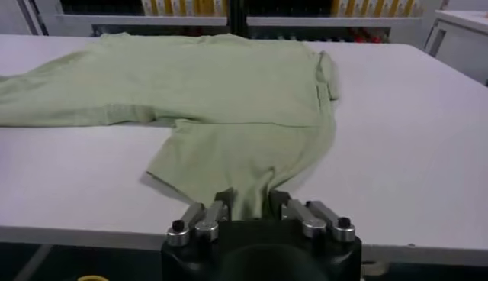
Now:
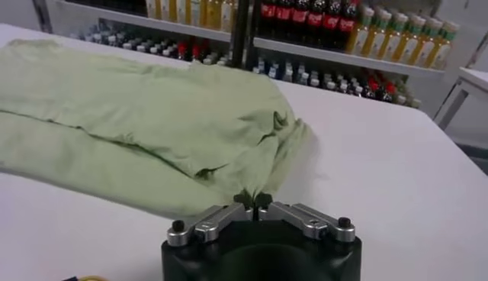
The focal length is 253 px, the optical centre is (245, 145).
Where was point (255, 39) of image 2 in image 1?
[248, 18]
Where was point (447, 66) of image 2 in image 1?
[424, 12]
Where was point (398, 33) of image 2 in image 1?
out of view
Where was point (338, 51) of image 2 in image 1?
[324, 16]
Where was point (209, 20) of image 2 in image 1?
[202, 8]
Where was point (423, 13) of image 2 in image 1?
out of view
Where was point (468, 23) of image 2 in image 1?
out of view
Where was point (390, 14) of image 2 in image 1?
out of view
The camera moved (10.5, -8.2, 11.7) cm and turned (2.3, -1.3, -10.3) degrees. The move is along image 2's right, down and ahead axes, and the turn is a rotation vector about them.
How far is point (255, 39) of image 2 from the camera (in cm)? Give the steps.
In image 1: (248, 18)
Lens distortion: small
With the camera's turn undone = (248, 18) rotated by (-2.3, 1.3, 10.3) degrees = (275, 33)
Disparity in x = 275 - 255 = 20 px
Pixels from centre = 275 - 245 = 30 px
Depth = (focal length * move right - pixels from centre * move ahead) / disparity = (253 * 10.5 - 30 * 11.7) / 20 = (2656.5 - 351) / 20 = 2305.5 / 20 = 115.3 cm
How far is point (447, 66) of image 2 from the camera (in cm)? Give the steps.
In image 1: (424, 12)
Lens distortion: small
With the camera's turn undone = (424, 12) rotated by (-2.3, 1.3, 10.3) degrees = (450, 57)
Disparity in y = 57 - 66 = -9 px, too small to triangulate
Depth: about 112.5 cm
